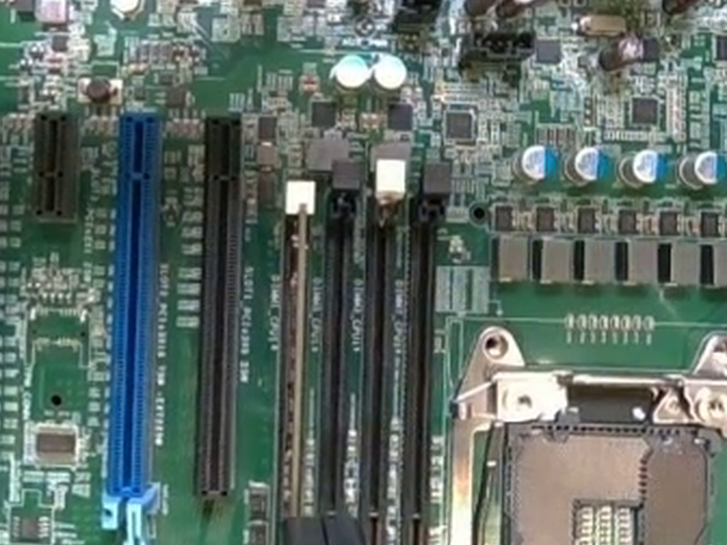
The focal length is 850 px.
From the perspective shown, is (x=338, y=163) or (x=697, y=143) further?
(x=697, y=143)

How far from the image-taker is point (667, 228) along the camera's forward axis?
22.0 centimetres

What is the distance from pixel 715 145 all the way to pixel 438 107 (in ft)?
0.23

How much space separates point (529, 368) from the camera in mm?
218

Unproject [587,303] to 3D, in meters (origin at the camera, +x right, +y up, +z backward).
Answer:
(0.055, -0.007, -0.219)

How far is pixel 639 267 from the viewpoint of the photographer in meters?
0.21

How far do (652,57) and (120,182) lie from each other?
13.6cm

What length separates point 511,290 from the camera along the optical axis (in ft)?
0.71

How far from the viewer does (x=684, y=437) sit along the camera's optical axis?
0.22m

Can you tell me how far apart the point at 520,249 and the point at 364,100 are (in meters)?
0.05

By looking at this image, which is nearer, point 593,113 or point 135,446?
point 135,446

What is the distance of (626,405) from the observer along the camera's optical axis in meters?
0.22

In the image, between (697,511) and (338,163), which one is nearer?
(338,163)

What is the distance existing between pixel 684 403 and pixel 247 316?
109 mm

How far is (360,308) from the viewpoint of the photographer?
212 millimetres

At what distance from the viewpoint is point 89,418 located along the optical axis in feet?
0.67

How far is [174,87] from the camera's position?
0.676 ft

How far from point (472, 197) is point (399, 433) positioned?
6.1cm

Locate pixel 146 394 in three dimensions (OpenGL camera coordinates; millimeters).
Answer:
(-52, -29, -201)

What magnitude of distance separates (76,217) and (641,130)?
14.2cm

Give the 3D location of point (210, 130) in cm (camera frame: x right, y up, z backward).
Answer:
(-3.6, 3.4, -19.8)
